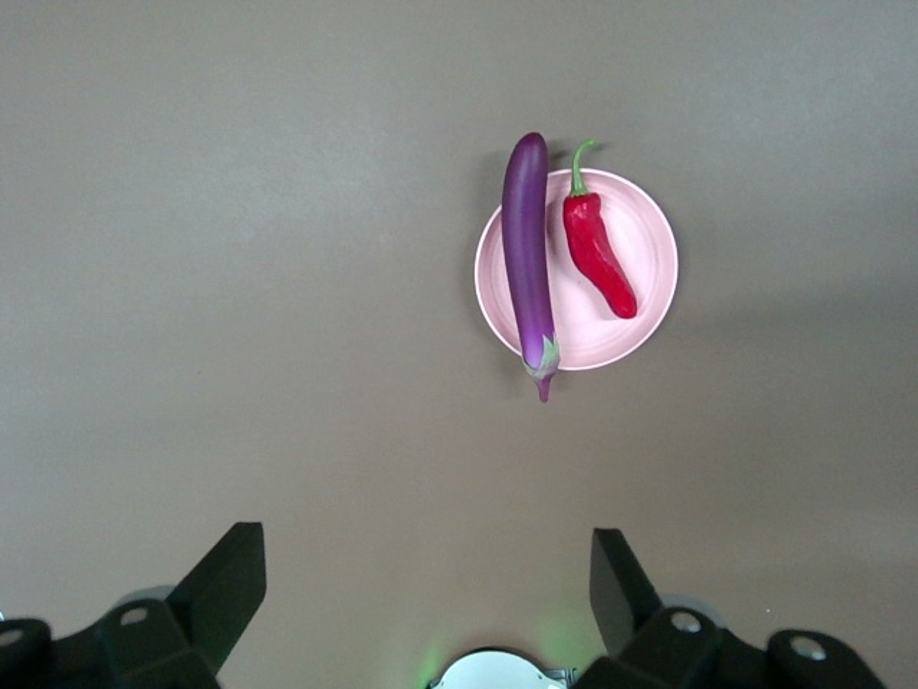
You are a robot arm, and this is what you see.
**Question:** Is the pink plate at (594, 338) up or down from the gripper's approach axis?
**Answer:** Up.

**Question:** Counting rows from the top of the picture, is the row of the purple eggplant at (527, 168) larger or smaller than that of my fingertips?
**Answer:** Smaller.

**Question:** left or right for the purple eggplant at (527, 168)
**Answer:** Right.

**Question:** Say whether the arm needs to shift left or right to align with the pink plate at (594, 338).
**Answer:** Right.

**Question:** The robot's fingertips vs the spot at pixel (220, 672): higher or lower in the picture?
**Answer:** Higher.

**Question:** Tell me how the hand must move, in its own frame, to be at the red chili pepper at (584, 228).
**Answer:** Right 12.4 cm, then up 14.5 cm, then forward 37.3 cm.

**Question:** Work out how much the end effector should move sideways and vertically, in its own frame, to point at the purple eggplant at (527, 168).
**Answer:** Right 6.6 cm, then up 19.3 cm.

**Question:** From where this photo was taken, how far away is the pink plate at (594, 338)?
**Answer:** 58.2 cm.

